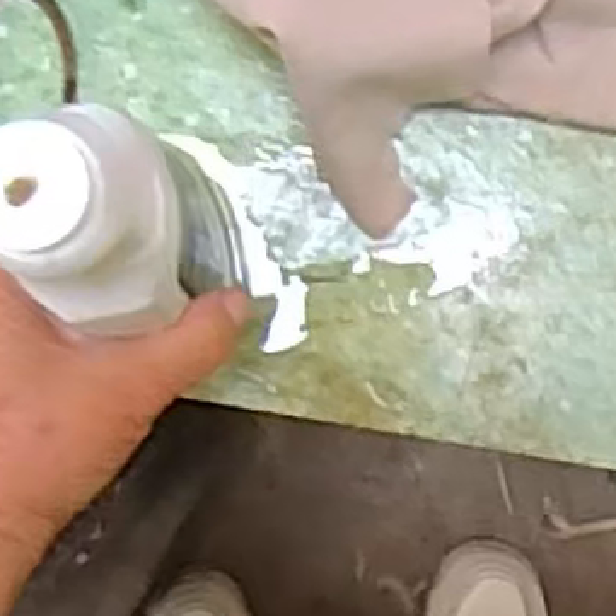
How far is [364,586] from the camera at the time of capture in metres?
1.152

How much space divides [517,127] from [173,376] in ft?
0.617

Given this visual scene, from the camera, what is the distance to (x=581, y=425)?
48.3cm

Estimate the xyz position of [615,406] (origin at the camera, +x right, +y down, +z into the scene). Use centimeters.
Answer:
(11.7, 3.7, 48.4)

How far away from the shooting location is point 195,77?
488 mm

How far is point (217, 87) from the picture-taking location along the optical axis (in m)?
0.488

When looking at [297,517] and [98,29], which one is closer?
[98,29]

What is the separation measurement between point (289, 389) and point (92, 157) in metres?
0.226

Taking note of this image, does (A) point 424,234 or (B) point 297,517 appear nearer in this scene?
(A) point 424,234

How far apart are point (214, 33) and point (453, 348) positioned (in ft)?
0.507

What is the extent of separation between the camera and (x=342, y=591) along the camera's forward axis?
45.42 inches

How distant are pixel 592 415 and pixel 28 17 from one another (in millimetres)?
270

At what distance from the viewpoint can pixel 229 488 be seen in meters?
1.155

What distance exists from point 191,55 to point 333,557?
0.745 metres

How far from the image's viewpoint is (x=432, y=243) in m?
0.486

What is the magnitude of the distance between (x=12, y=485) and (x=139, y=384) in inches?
1.83

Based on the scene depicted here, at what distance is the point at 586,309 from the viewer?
0.486m

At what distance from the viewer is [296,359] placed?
490 mm

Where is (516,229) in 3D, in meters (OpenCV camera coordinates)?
(0.080, -0.031, 0.485)

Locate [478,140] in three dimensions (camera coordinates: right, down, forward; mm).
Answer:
(67, -65, 487)
